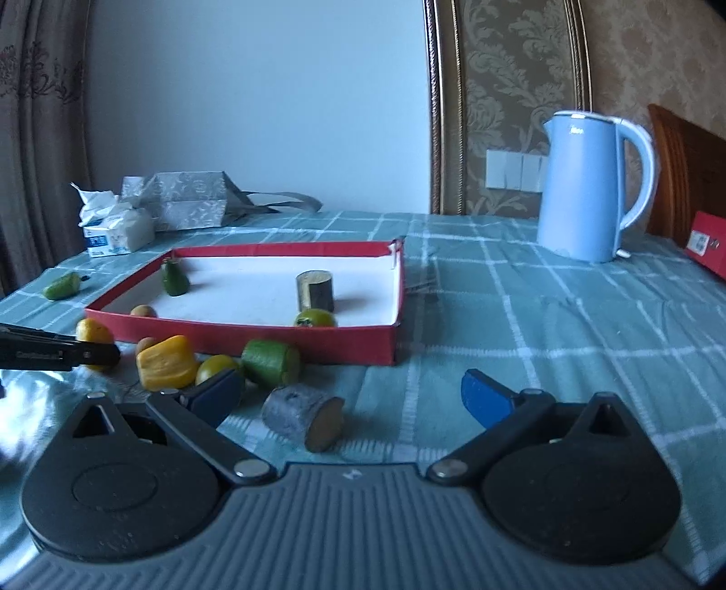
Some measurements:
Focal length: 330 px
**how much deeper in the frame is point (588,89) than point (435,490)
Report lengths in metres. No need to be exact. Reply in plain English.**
Estimated 0.51 m.

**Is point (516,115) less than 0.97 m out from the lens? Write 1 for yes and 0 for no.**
1

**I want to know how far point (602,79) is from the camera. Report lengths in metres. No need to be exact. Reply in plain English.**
0.57 m or so.

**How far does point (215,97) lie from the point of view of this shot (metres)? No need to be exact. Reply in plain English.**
Estimated at 0.82 m.

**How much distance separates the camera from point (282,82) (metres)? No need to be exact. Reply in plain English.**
That's 0.76 m.

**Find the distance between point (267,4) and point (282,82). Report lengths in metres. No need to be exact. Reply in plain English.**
It's about 0.27 m.

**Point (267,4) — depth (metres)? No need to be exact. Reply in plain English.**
Depth: 0.67 m.

